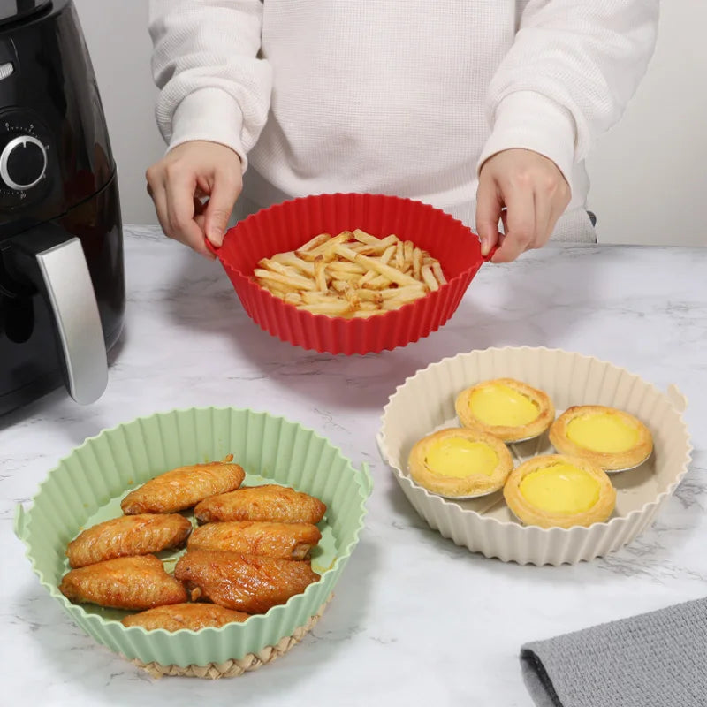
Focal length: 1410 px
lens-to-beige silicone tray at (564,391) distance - 1.002 m
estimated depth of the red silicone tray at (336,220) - 1.123 m
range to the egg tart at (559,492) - 0.878 m
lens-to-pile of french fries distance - 1.045 m
